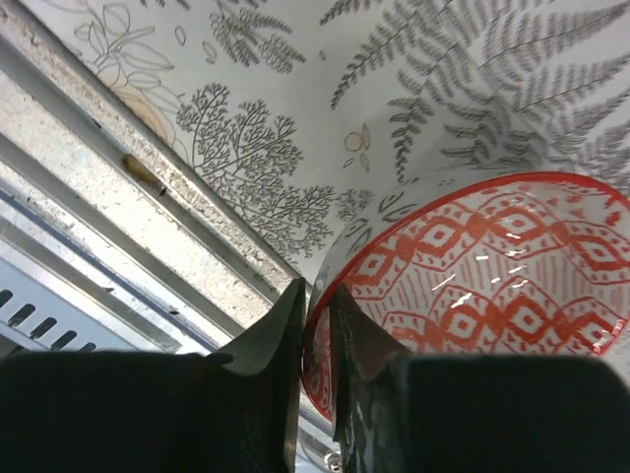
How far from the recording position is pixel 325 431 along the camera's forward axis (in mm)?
236

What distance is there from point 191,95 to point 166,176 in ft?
0.112

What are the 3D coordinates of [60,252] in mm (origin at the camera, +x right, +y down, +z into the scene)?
(-112, 5, 165)

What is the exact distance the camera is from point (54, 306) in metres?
0.178

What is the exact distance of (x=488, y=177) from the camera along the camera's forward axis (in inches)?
4.00

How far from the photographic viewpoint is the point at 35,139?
0.143 metres

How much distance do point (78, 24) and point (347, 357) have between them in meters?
0.137

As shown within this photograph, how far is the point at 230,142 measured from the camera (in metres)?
0.149

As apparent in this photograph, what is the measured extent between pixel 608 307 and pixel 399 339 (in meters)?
0.081

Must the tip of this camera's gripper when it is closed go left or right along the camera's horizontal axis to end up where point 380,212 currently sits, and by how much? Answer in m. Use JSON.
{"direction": "right", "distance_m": 0.019}

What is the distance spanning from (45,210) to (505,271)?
0.632ft

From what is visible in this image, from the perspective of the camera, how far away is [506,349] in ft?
0.546

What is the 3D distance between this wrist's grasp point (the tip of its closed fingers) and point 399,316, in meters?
0.044

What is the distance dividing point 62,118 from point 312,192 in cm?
9.7

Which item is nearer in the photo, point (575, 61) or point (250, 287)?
point (575, 61)

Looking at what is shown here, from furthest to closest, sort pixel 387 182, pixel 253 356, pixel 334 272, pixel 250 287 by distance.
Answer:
pixel 250 287 > pixel 387 182 > pixel 334 272 > pixel 253 356

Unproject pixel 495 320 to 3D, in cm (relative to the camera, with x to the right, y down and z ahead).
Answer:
(7.8, 3.5, 16.8)

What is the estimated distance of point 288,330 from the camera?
96 millimetres

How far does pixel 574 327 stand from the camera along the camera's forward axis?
15.3 cm

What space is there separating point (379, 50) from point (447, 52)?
0.025 meters

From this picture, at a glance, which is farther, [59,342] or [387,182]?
[59,342]

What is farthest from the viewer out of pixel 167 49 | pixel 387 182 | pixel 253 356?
pixel 387 182

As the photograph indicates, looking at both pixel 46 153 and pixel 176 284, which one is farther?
pixel 176 284

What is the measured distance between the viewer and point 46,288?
173 mm

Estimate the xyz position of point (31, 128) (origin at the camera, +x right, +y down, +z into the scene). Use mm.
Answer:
(-106, -42, 141)

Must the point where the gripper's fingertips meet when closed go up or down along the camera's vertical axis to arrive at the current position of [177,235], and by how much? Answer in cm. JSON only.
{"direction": "up", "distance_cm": 2.1}

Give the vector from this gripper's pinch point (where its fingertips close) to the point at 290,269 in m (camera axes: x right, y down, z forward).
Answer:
(-0.012, -0.005, 0.029)
